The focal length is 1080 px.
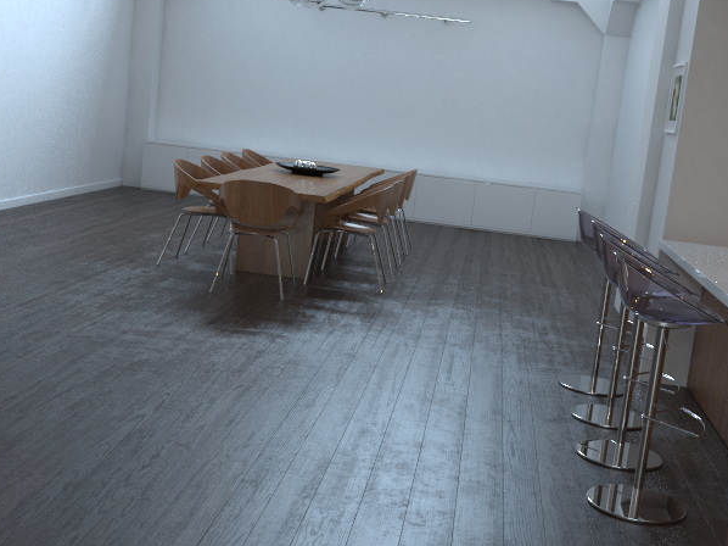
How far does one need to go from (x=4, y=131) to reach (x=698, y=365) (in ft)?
23.8

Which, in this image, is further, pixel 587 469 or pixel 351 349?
pixel 351 349

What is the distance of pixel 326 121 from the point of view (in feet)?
45.9

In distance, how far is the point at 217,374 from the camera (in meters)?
5.62

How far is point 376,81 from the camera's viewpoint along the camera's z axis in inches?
545

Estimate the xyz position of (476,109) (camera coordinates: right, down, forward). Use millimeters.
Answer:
(1437, -2086, 13746)

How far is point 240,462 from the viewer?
14.3 ft

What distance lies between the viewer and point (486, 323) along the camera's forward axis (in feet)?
25.3

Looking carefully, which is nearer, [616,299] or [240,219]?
[240,219]

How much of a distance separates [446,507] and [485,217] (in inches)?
377

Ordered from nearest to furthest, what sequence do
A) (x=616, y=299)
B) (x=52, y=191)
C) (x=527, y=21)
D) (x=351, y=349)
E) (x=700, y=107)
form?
(x=351, y=349)
(x=700, y=107)
(x=616, y=299)
(x=52, y=191)
(x=527, y=21)

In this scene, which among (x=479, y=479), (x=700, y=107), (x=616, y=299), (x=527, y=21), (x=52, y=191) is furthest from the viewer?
(x=527, y=21)

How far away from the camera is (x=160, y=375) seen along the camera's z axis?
548 centimetres

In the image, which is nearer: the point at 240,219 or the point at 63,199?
the point at 240,219

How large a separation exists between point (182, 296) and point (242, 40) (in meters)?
7.22

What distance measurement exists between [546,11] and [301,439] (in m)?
9.94

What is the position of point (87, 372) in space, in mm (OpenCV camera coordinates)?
(-1378, 495, 5415)

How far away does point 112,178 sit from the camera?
13.8m

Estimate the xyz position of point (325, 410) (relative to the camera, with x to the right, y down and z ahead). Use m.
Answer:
(-0.18, 0.66, 5.20)

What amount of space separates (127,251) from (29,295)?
6.91ft

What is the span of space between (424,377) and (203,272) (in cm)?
303

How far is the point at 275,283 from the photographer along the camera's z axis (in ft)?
27.5

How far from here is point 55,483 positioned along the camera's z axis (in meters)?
3.95
